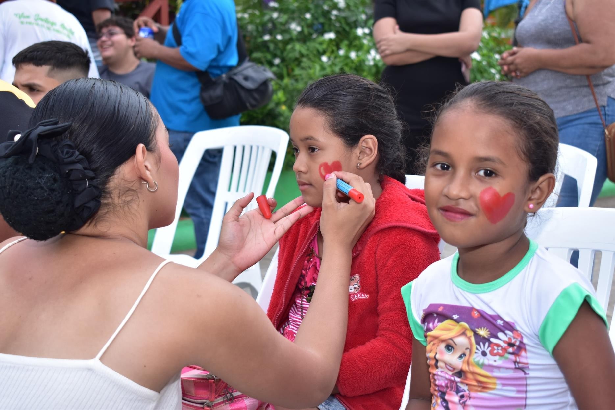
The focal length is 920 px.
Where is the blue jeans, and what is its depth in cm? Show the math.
Location: (199, 186)
Opposite edges: (192, 132), (202, 255)
Size in the image = sqrt((202 - 192)^2 + (255 - 132)^2) = 123 px
Actual size: about 49.9 cm
Depth = focal length * actual size / size in the image = 920 * 49.9 / 123 = 373.2 cm
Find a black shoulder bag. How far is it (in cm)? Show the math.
Location: (233, 84)
Opposite edges: (173, 38), (270, 99)
Size in the image = sqrt((270 - 173)^2 + (99 - 38)^2) = 115 px
Actual size: about 45.3 cm
Depth = focal length * actual size / size in the image = 920 * 45.3 / 115 = 362.4 cm
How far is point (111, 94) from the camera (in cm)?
195.1
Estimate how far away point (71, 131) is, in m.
1.911
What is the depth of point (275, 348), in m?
1.932
